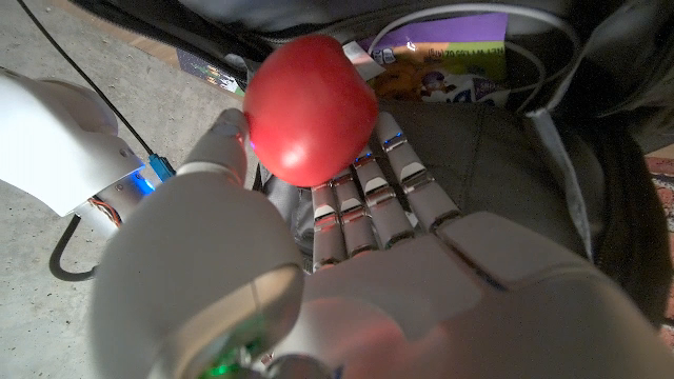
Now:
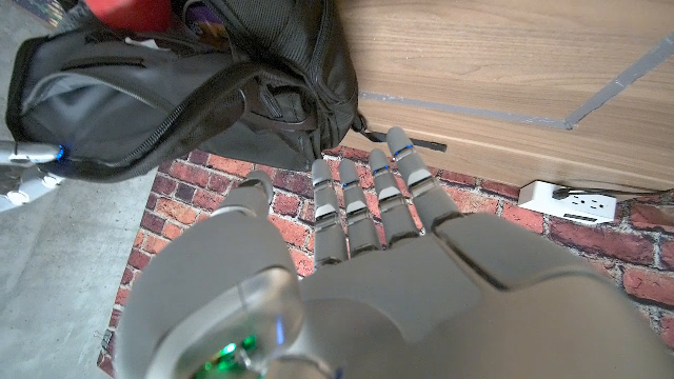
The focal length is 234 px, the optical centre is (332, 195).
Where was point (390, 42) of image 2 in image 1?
out of view
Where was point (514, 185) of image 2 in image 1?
out of view
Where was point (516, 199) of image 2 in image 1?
out of view
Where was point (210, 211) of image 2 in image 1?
hidden
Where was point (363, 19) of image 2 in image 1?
out of view
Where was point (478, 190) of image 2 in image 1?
out of view
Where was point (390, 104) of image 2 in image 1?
out of view
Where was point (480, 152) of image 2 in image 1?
out of view
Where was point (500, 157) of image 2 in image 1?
out of view
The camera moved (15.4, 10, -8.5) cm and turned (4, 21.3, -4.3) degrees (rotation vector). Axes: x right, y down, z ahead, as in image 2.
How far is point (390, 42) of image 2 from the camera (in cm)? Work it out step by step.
Same point in image 1: out of view, so can't triangulate
Depth ≈ 31.6 cm
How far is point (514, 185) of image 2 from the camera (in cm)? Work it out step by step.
Same point in image 1: out of view, so can't triangulate
Depth ≈ 56.8 cm
